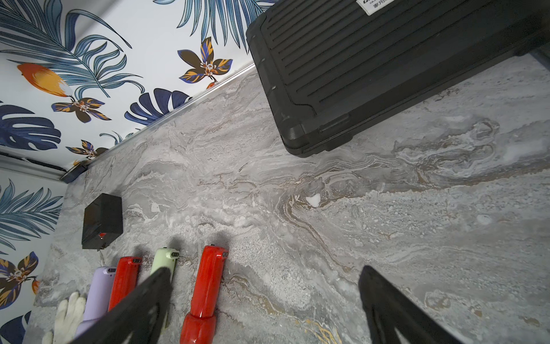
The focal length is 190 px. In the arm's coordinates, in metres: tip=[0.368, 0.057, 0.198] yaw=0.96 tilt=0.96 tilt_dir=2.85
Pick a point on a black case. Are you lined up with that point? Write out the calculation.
Black case: pixel (346, 66)
Going straight down, the gripper lands at: (327, 269)
Offset right in the image ≈ 0.063 m
Offset up in the image ≈ 0.221 m
Image right, in the arm's axes = (cos(yaw), sin(yaw)) = (cos(0.96), sin(0.96)) = (0.574, 0.819)
Image up, in the arm's axes = (-sin(yaw), cos(yaw)) = (-0.819, 0.574)
Move = offset right × image right + offset up × image up = 0.063 × (0.574, 0.819) + 0.221 × (-0.819, 0.574) = (-0.145, 0.178) m
Goal = tip + move = (0.368, 0.057) + (-0.145, 0.178) = (0.223, 0.235) m
Distance to move = √((-0.145)² + 0.178²) = 0.230 m
Lined up (within 0.02 m)? 0.230 ≥ 0.02, so no
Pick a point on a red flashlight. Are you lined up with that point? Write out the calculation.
Red flashlight: pixel (199, 323)
Going straight down, the gripper lands at: (327, 269)
Offset right in the image ≈ -0.176 m
Offset up in the image ≈ -0.064 m
Image right, in the arm's axes = (cos(yaw), sin(yaw)) = (cos(0.96), sin(0.96)) = (0.574, 0.819)
Image up, in the arm's axes = (-sin(yaw), cos(yaw)) = (-0.819, 0.574)
Move = offset right × image right + offset up × image up = -0.176 × (0.574, 0.819) + (-0.064) × (-0.819, 0.574) = (-0.049, -0.181) m
Goal = tip + move = (0.368, 0.057) + (-0.049, -0.181) = (0.319, -0.124) m
Distance to move = √((-0.049)² + (-0.181)²) = 0.188 m
Lined up (within 0.02 m)? 0.188 ≥ 0.02, so no
